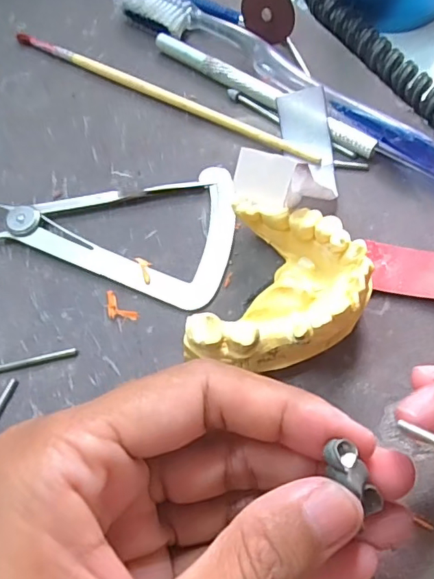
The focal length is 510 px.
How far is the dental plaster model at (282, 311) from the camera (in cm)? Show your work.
Edges: (187, 317), (360, 317)
True size across the line of sight ≈ 5.9 cm
Size in pixels = 360 - 187 = 173 px
Depth = focal length · true size / size in pixels = 510 · 5.9 / 173 = 17.4 cm
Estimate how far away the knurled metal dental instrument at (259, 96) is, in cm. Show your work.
Edges: (155, 40), (373, 150)
True size across the line of sight ≈ 10.6 cm
Size in pixels = √((373 - 155)² + (150 - 40)²) = 244 px
Depth = focal length · true size / size in pixels = 510 · 10.6 / 244 = 22.2 cm
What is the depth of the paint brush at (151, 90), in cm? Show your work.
Edges: (17, 34), (320, 161)
True size across the line of sight ≈ 14.6 cm
Size in pixels = √((320 - 17)² + (161 - 34)²) = 329 px
Depth = focal length · true size / size in pixels = 510 · 14.6 / 329 = 22.6 cm
